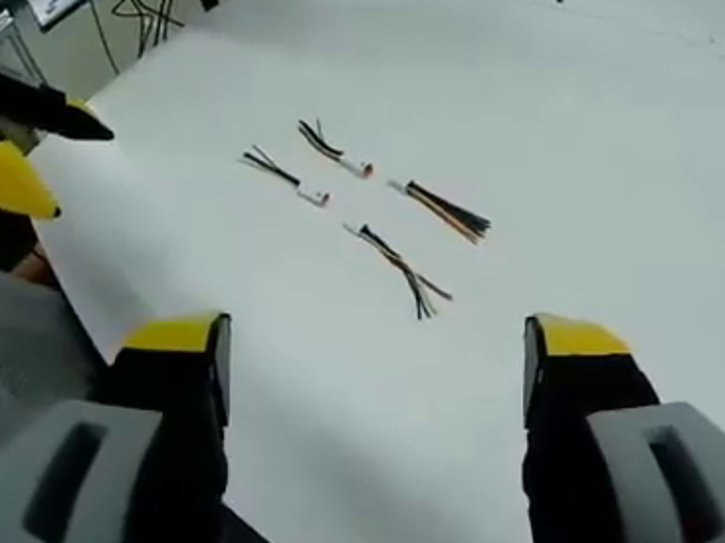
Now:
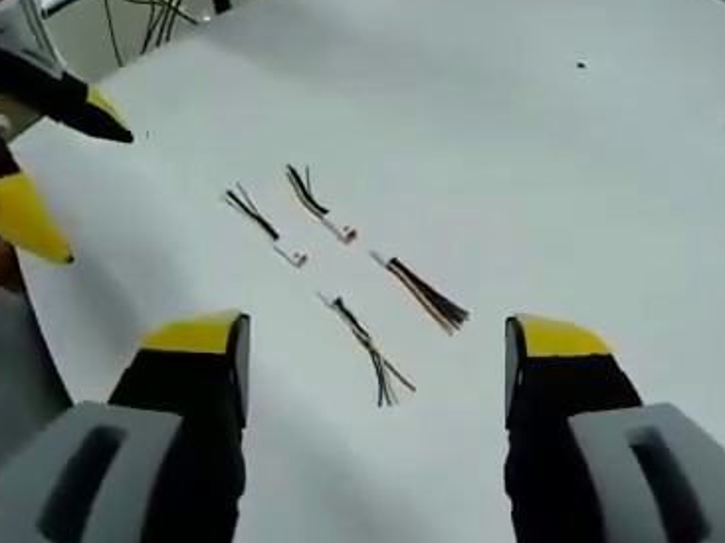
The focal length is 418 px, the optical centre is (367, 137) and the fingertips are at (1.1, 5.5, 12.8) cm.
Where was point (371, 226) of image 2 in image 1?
[385, 160]
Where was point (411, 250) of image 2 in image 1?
[427, 174]
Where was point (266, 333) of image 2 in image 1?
[299, 269]
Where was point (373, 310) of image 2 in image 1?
[398, 231]
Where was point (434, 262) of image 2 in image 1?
[449, 182]
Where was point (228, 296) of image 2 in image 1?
[255, 244]
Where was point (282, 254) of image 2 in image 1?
[304, 197]
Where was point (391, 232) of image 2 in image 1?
[408, 163]
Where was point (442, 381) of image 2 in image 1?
[475, 288]
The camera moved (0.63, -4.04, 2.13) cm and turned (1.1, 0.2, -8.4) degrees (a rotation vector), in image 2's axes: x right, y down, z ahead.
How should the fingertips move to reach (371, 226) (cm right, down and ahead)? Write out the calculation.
Same point in image 1: (385, 160)
Lens distortion: small
Corrected for the turn = (385, 160) rotated by (-1.1, -0.2, 8.4) degrees = (379, 170)
Disparity in y = 170 − 226 = -56 px
Pixels from centre = 170 − 137 = 33 px
Depth = (focal length × move down − pixels from centre × move ahead) ÷ disparity = (418 × (-4.04) − 33 × 2.13) ÷ (-56) = (-1688.72 − 70.29) ÷ (-56) = -1759.01 ÷ (-56) = 31.4 cm
Right of the camera = (x − centre x) × depth ÷ focal length = (371 − 367) × 31.4 ÷ 418 = 0.3 cm
Down from the camera = (y − centre y) × depth ÷ focal length = (226 − 137) × 31.4 ÷ 418 = 6.7 cm
From the fingertips = (right, down, depth) − fingertips = (0.3, 6.7, 31.4) − (1.1, 5.5, 12.8) = (-0.8, 1.2, 18.6) cm
Between the fingers? no
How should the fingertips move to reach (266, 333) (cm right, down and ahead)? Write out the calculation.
Same point in image 1: (299, 269)
Lens distortion: too large to triangulate
Depth by eye ≈ 24.3 cm
Right of the camera ≈ -6.5 cm
Down from the camera ≈ 12.7 cm
From the fingertips = (right, down, depth) − fingertips = (-6.5, 12.7, 24.3) − (1.1, 5.5, 12.8) = (-7.6, 7.2, 11.5) cm
Between the fingers? no
